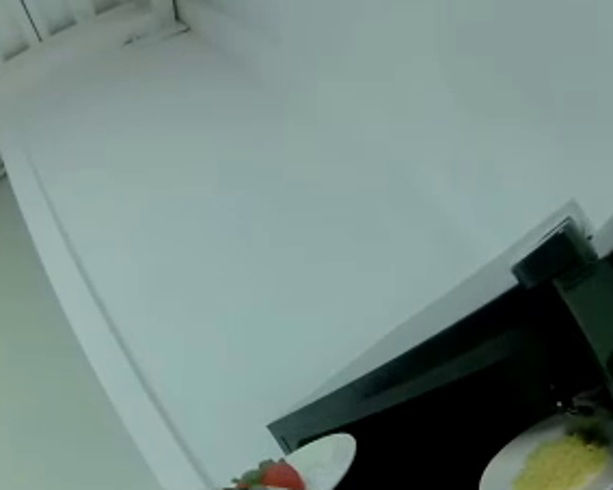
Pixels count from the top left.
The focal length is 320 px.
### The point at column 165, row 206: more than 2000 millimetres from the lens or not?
no

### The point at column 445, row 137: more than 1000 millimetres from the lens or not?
no

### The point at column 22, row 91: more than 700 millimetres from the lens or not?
yes

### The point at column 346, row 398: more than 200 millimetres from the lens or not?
yes

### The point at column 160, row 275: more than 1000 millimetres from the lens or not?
no

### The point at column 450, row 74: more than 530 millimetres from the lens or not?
yes

